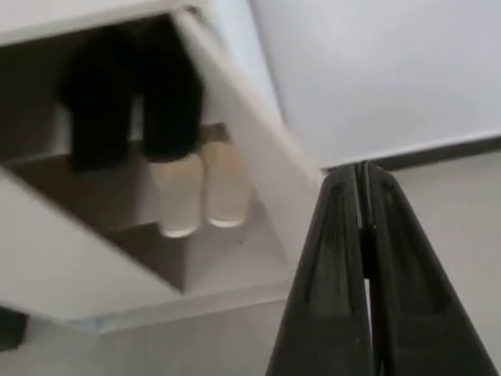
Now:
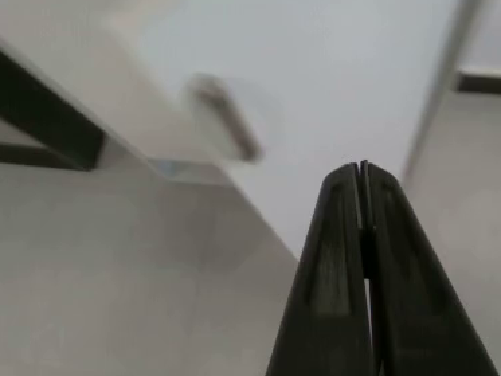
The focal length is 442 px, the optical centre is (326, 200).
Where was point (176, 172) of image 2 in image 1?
[101, 326]
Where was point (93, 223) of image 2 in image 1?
out of view
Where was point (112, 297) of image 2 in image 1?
out of view
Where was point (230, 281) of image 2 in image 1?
out of view
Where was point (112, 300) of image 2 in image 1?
out of view
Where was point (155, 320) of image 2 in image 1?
out of view
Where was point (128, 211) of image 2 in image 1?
out of view
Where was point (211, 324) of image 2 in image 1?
out of view
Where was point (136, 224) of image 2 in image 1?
out of view
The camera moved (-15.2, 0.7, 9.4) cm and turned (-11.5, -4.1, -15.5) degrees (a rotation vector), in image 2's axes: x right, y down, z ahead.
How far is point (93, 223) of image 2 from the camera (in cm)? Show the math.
In image 1: out of view, so can't triangulate
Depth by eye ≈ 109.2 cm
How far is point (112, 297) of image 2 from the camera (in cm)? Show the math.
In image 1: out of view, so can't triangulate
Depth by eye ≈ 104.5 cm
